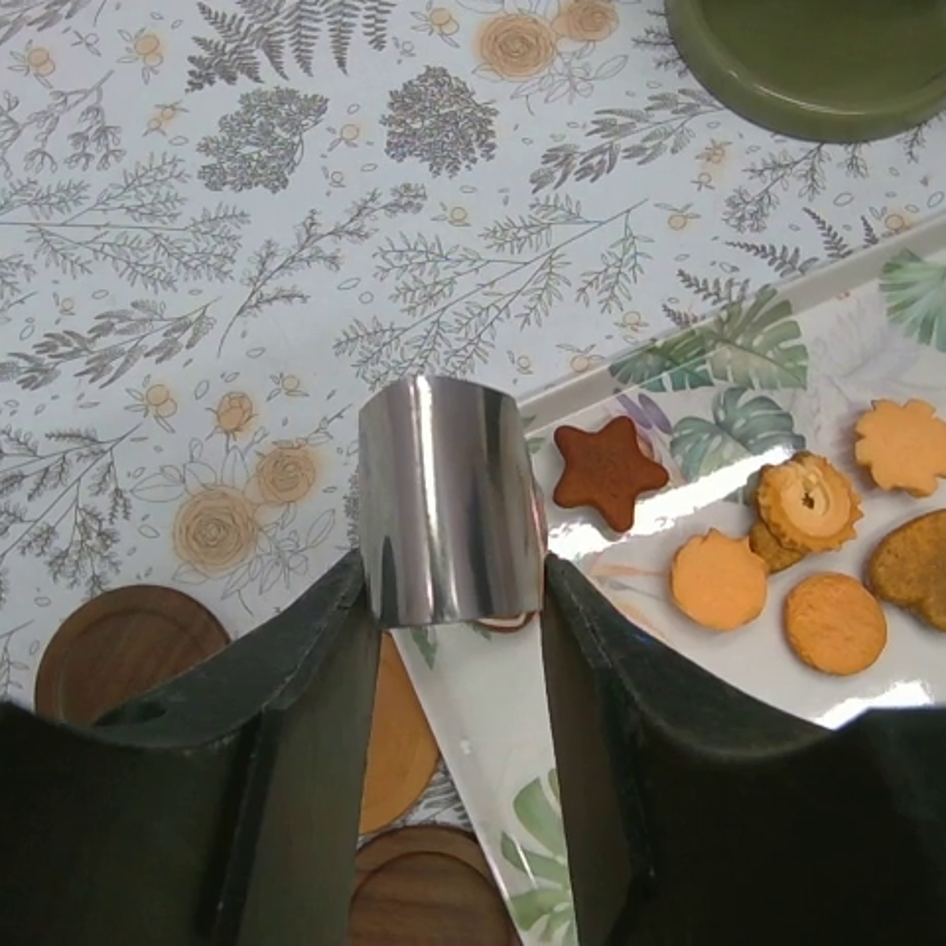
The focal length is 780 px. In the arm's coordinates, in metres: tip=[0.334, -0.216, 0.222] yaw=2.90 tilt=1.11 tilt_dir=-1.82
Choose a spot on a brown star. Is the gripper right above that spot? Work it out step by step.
Brown star: pixel (609, 472)
Spot straight below the gripper: (462, 573)
Offset right in the image ≈ 0.062 m
Offset up in the image ≈ 0.063 m
Image right, in the arm's axes = (cos(yaw), sin(yaw)) = (cos(2.90), sin(2.90)) = (-0.971, 0.239)
Image up, in the arm's axes = (-sin(yaw), cos(yaw)) = (-0.239, -0.971)
Move = offset right · image right + offset up · image up = 0.062 · (-0.971, 0.239) + 0.063 · (-0.239, -0.971) = (-0.075, -0.046) m
New position = tip + move = (0.334, -0.216) + (-0.075, -0.046) = (0.259, -0.262) m
Distance to move = √((-0.075)² + (-0.046)²) = 0.088 m
Lined up (within 0.02 m)? 0.088 ≥ 0.02, so no
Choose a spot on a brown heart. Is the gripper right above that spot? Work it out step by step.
Brown heart: pixel (929, 566)
Spot straight below the gripper: (462, 573)
Offset right in the image ≈ 0.194 m
Offset up in the image ≈ 0.022 m
Image right, in the arm's axes = (cos(yaw), sin(yaw)) = (cos(2.90), sin(2.90)) = (-0.971, 0.239)
Image up, in the arm's axes = (-sin(yaw), cos(yaw)) = (-0.239, -0.971)
Move = offset right · image right + offset up · image up = 0.194 · (-0.971, 0.239) + 0.022 · (-0.239, -0.971) = (-0.194, 0.025) m
New position = tip + move = (0.334, -0.216) + (-0.194, 0.025) = (0.140, -0.191) m
Distance to move = √((-0.194)² + 0.025²) = 0.196 m
Lined up (within 0.02 m)? 0.196 ≥ 0.02, so no
